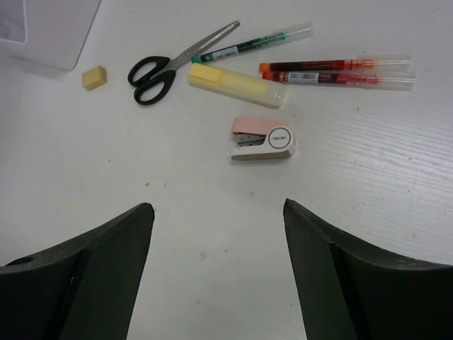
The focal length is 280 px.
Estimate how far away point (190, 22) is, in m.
0.353
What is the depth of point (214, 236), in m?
0.293
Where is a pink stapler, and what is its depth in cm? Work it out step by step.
Pixel: (263, 138)
Opposite edges: (237, 139), (295, 139)
Size in the image = 295 - 237 = 58 px
Real size ~ 5.8 cm
Distance = focal length * real size / size in the image = 280 * 5.8 / 58 = 28.0 cm
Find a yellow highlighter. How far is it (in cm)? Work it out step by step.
Pixel: (221, 81)
Opposite edges: (233, 97), (239, 73)
Size in the image = sqrt((239 - 233)**2 + (97 - 73)**2) = 25 px
Real size ~ 2.6 cm
Distance = focal length * real size / size in the image = 280 * 2.6 / 25 = 29.1 cm
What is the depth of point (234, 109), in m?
0.310
